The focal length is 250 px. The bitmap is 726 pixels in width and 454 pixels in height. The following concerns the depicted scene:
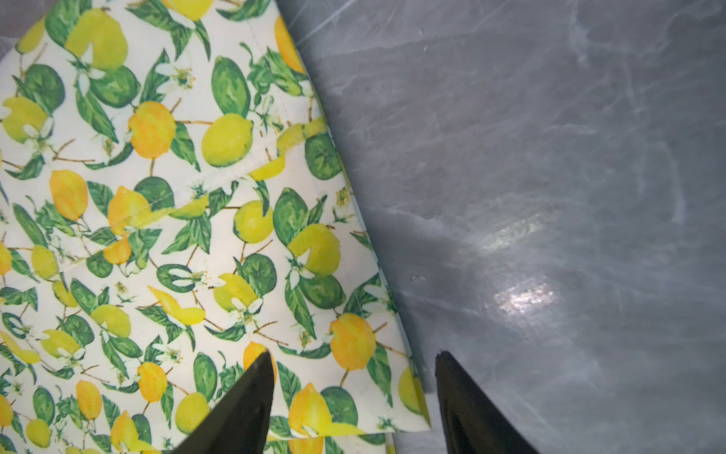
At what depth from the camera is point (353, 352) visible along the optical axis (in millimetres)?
112

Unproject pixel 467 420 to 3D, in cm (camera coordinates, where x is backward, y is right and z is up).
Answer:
(-6.9, 3.1, -5.1)

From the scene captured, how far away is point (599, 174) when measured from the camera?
9.0 cm

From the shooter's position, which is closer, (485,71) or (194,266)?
(485,71)

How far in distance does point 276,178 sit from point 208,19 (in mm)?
64

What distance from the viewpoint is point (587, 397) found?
9.9 cm

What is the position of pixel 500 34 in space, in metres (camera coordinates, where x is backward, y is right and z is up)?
(-0.093, 0.054, 0.063)

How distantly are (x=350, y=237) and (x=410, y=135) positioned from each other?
0.047 meters

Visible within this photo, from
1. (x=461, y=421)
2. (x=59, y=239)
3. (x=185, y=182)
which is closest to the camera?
(x=461, y=421)

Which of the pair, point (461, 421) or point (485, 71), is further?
point (485, 71)

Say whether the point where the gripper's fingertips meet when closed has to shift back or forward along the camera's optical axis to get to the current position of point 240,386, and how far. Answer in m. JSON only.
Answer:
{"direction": "back", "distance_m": 0.018}

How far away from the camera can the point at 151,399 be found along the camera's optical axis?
151mm

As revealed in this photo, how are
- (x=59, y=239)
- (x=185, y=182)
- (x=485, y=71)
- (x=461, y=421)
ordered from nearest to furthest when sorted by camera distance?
(x=461, y=421)
(x=485, y=71)
(x=185, y=182)
(x=59, y=239)

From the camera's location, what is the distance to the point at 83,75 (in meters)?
0.116

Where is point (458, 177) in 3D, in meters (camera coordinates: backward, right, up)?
(-0.102, 0.042, 0.016)

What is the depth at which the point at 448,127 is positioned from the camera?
0.101 meters

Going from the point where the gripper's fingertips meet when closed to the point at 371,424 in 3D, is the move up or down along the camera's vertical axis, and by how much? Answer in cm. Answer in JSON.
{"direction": "down", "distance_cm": 3.3}

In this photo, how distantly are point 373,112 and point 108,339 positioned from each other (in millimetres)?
194

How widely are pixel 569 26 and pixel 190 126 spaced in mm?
150

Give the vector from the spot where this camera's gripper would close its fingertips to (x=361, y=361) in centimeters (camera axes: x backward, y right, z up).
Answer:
(-1.7, 0.4, -0.8)

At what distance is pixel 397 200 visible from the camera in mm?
109

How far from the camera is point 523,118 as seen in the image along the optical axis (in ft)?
0.309

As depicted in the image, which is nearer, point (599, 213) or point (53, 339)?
point (599, 213)

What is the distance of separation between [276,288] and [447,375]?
78 millimetres

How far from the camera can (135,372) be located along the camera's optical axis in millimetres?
151

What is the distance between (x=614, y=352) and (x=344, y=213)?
11.4 cm

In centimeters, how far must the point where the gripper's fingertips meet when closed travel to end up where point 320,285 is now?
3.3
